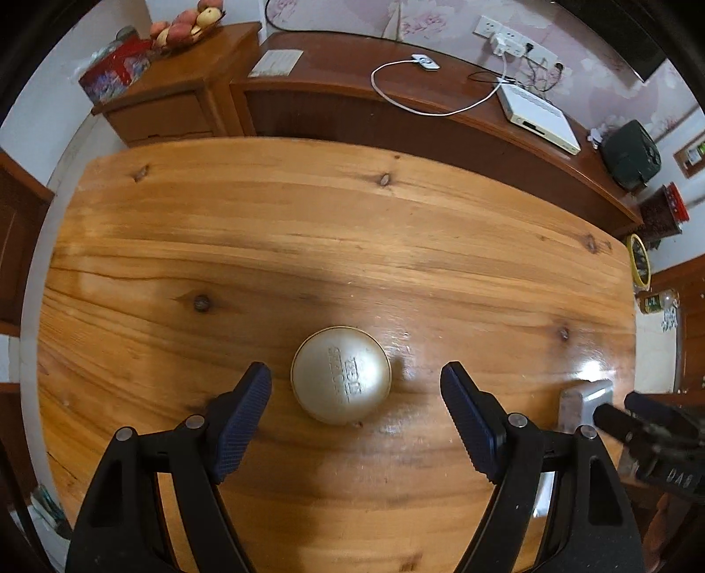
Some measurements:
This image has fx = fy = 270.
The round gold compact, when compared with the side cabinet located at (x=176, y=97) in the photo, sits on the right.
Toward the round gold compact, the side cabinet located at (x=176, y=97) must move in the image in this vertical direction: down.
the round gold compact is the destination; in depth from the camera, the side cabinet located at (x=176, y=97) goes closer
